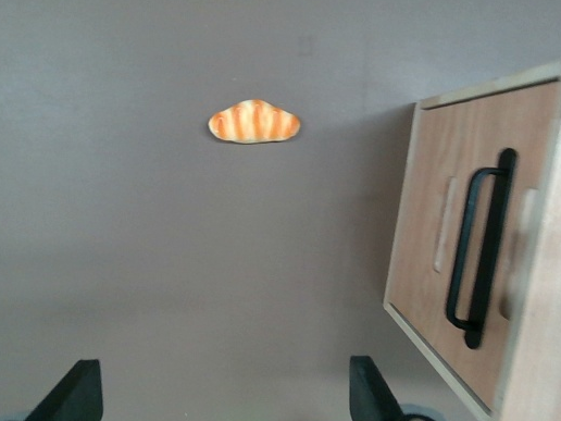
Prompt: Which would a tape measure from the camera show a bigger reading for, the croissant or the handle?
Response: The croissant.

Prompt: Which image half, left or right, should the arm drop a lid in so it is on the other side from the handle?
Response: Left.

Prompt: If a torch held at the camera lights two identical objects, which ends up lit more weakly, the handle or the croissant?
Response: The croissant.

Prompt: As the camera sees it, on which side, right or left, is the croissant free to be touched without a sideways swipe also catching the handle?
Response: Left.

